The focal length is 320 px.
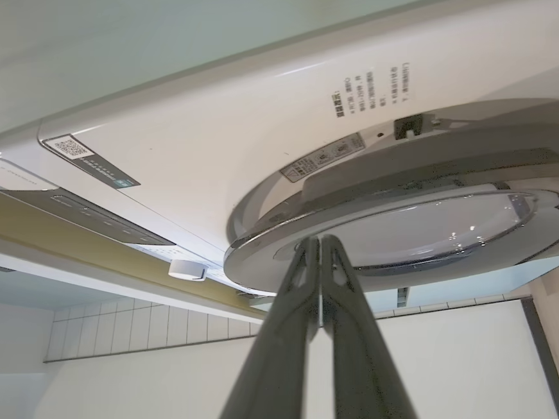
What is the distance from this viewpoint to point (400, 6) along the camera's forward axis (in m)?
0.137

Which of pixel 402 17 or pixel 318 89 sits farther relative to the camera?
pixel 318 89

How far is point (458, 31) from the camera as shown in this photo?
14.6 centimetres

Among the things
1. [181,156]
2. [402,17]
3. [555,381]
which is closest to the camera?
[402,17]

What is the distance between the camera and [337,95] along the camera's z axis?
18.4 centimetres

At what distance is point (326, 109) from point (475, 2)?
0.308 feet

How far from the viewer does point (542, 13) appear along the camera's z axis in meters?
0.134

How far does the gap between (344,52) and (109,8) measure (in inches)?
4.30

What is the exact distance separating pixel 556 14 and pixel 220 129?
0.197 m

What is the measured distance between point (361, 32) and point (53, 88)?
17.1 centimetres

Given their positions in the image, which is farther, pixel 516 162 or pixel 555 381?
pixel 555 381

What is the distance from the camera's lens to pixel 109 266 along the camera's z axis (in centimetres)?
42.8

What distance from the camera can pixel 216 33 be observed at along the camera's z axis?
154mm

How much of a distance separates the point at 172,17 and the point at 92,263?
0.352 m

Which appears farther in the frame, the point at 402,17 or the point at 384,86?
the point at 384,86

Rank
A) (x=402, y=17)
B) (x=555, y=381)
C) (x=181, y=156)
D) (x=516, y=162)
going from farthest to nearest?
1. (x=555, y=381)
2. (x=181, y=156)
3. (x=516, y=162)
4. (x=402, y=17)

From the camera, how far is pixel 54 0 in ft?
0.463

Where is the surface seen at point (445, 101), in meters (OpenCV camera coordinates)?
(0.106, -0.070, 0.189)

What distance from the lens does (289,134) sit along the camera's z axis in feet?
0.702

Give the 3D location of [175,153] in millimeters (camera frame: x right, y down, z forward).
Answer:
(-72, -39, 231)

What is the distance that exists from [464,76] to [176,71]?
0.164 m

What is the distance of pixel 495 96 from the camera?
0.609 feet

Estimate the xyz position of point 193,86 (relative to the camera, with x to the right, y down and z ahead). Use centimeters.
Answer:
(-4.8, -6.8, 18.1)
